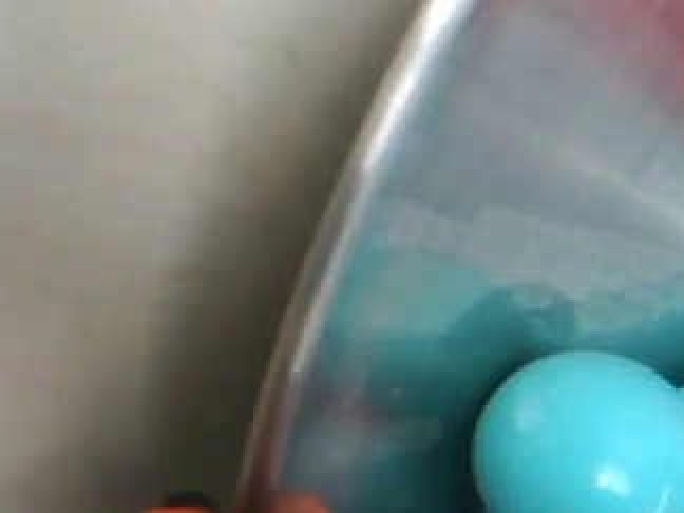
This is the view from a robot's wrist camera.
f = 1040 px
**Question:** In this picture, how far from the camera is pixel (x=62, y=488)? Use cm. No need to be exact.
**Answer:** ~12 cm

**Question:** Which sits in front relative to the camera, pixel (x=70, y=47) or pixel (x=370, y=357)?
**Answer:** pixel (x=70, y=47)

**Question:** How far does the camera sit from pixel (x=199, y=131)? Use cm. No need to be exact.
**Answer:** ~12 cm

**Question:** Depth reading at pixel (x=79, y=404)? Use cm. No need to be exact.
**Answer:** ~12 cm

